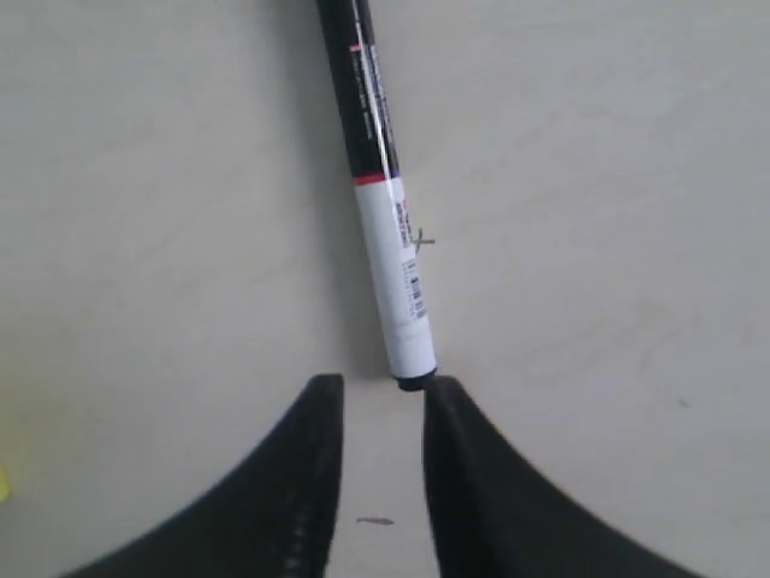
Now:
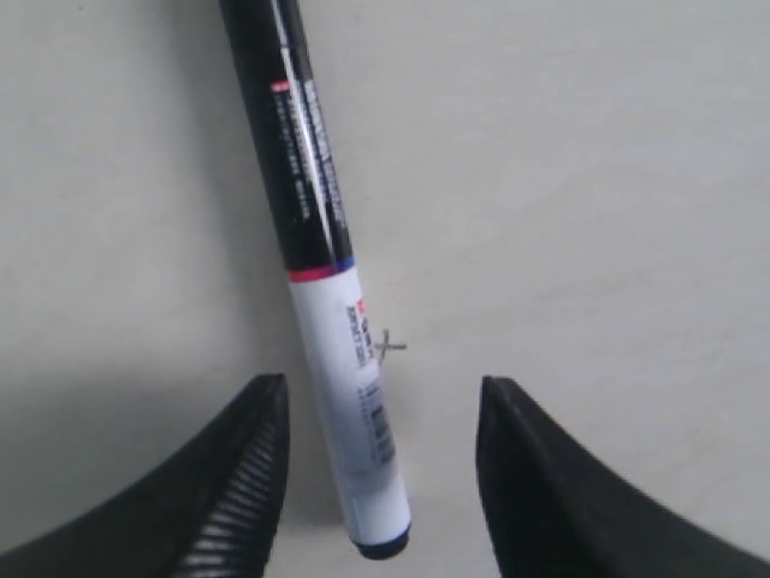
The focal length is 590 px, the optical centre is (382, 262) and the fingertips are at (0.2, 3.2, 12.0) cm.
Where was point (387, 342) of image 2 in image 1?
[421, 238]
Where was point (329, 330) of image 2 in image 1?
[381, 220]
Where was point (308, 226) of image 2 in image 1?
[370, 145]
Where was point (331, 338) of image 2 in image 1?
[383, 226]
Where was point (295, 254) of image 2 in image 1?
[359, 165]
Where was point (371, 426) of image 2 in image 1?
[410, 290]
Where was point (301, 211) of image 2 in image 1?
[366, 133]
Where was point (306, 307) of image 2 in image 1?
[365, 203]
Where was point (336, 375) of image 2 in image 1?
[386, 252]
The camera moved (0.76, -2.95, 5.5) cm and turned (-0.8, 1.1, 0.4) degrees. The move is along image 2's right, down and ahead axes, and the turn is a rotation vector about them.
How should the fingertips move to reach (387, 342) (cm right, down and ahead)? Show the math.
Match in image 1: (421, 238)
Lens distortion: small
Without the rotation = (421, 238) rotated by (0.8, -1.1, -0.4) degrees = (409, 230)
Shift in y = 230 - 342 = -112 px
Pixels from centre = 230 - 262 = -32 px
Depth = (focal length * move down - pixels from centre * move ahead) / shift = (590 * (-2.95) - (-32) * 5.5) / (-112) = (-1740.5 - (-176)) / (-112) = -1564.5 / (-112) = 14.0 cm
Right of the camera = (x - centre x) * depth / focal length = (387 - 382) * 14.0 / 590 = 0.1 cm
Down from the camera = (y - centre y) * depth / focal length = (342 - 262) * 14.0 / 590 = 1.9 cm
From the fingertips = (right, down, depth) - fingertips = (0.1, 1.9, 14.0) - (0.2, 3.2, 12.0) = (-0.1, -1.3, 2.0) cm
Between the fingers? no
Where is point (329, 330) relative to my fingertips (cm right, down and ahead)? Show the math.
Match in image 1: (381, 220)
Lens distortion: small
Without the rotation = (381, 220) rotated by (0.8, -1.1, -0.4) degrees = (369, 212)
Shift in y = 212 - 330 = -118 px
Pixels from centre = 212 - 262 = -50 px
Depth = (focal length * move down - pixels from centre * move ahead) / shift = (590 * (-2.95) - (-50) * 5.5) / (-118) = (-1740.5 - (-275)) / (-118) = -1465.5 / (-118) = 12.4 cm
Right of the camera = (x - centre x) * depth / focal length = (329 - 382) * 12.4 / 590 = -1.1 cm
Down from the camera = (y - centre y) * depth / focal length = (330 - 262) * 12.4 / 590 = 1.4 cm
From the fingertips = (right, down, depth) - fingertips = (-1.1, 1.4, 12.4) - (0.2, 3.2, 12.0) = (-1.3, -1.8, 0.4) cm
Between the fingers? maybe
